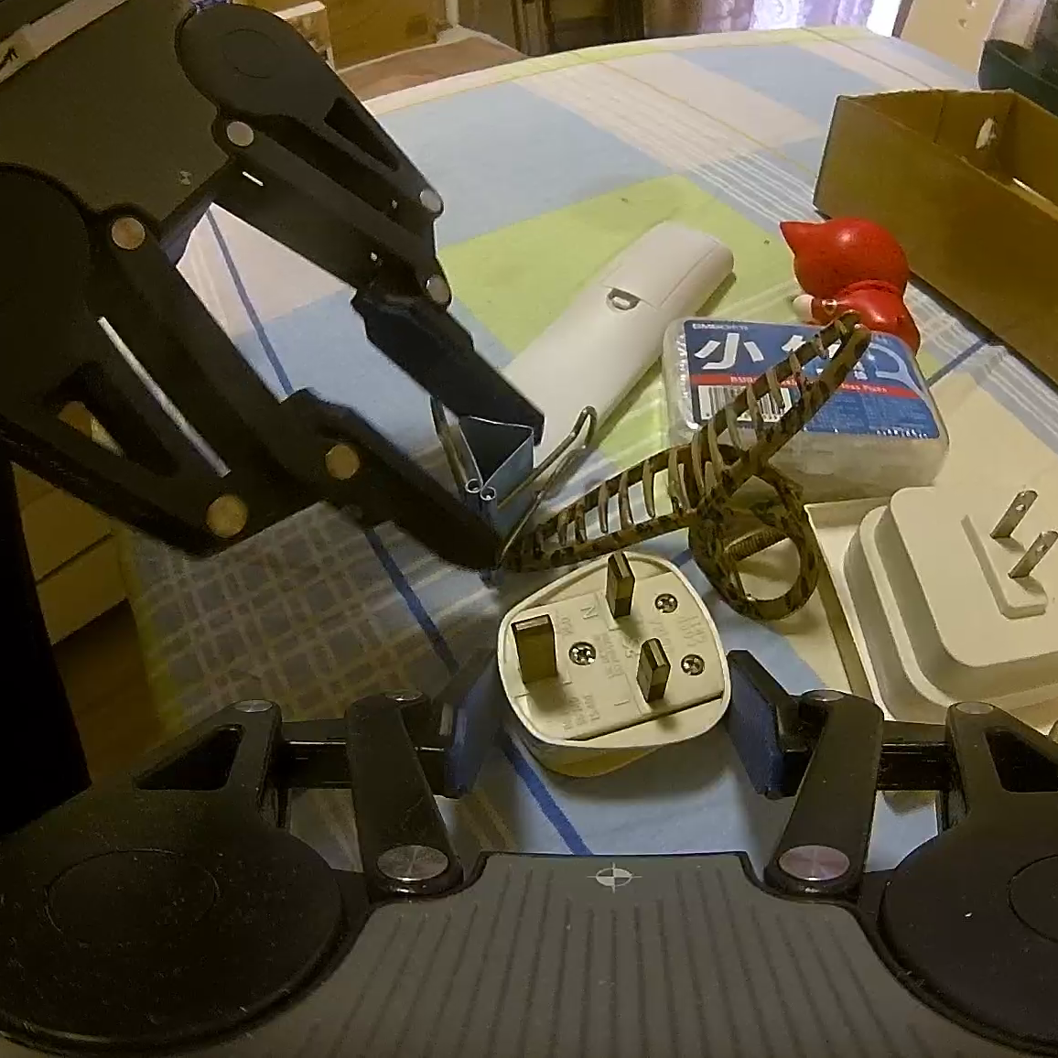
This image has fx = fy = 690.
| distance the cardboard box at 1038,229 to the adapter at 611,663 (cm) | 23 |
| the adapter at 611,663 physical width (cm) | 4 |
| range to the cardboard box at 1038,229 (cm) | 21 |
